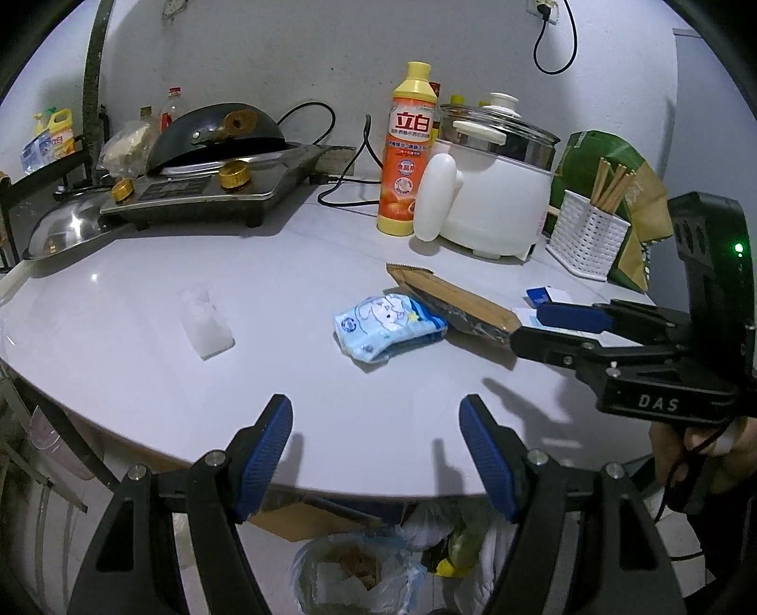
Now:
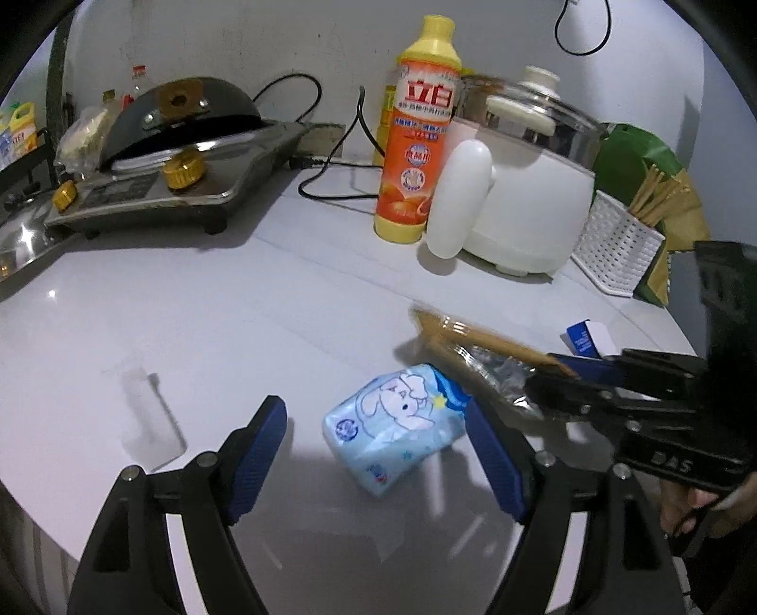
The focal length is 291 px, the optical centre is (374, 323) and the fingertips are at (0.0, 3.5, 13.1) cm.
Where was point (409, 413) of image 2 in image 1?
[391, 320]
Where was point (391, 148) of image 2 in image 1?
[387, 163]
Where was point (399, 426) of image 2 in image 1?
[384, 328]
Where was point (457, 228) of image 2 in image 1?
[433, 218]
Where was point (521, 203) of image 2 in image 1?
[485, 198]
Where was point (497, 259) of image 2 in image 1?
[471, 244]
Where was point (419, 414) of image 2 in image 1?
[398, 322]
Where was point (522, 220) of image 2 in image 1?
[486, 211]
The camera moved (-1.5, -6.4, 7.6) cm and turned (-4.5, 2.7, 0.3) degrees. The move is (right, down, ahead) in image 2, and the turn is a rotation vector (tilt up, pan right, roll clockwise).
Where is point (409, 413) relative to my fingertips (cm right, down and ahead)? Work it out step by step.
In image 1: (391, 320)
Lens distortion: small
With the camera's turn undone = (391, 320) rotated by (4.5, -2.7, -0.3) degrees = (377, 297)
Disparity in y = 297 - 413 = -116 px
Pixels from centre = 297 - 323 = -26 px
Depth = (focal length * move down - pixels from centre * move ahead) / disparity = (291 * (-6.4) - (-26) * 7.6) / (-116) = (-1862.4 - (-197.6)) / (-116) = -1664.8 / (-116) = 14.4 cm
Right of the camera ~ 1.8 cm
Down from the camera ~ 4.6 cm
Offset = (right, down, depth) - fingertips = (1.8, 4.6, 14.4) - (0.0, 3.5, 13.1) = (1.8, 1.1, 1.3) cm
Between the fingers? maybe
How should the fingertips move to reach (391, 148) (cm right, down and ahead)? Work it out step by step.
In image 1: (387, 163)
Lens distortion: too large to triangulate
Depth by eye ~ 22.9 cm
Right of the camera ~ 1.6 cm
Down from the camera ~ -15.8 cm
Offset = (right, down, depth) - fingertips = (1.6, -15.8, 22.9) - (0.0, 3.5, 13.1) = (1.6, -19.3, 9.8) cm
Between the fingers? no
